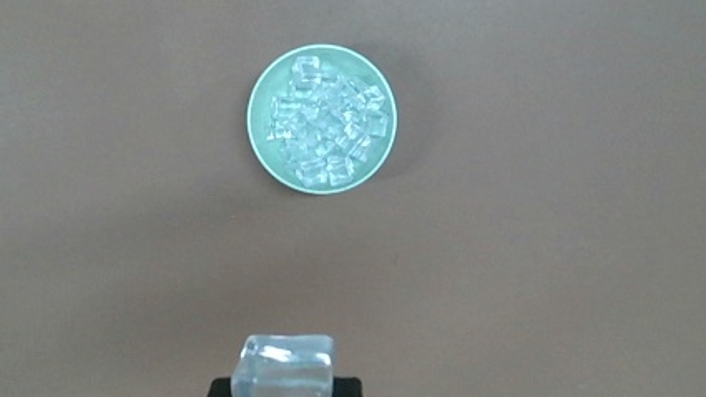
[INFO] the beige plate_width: Not in view
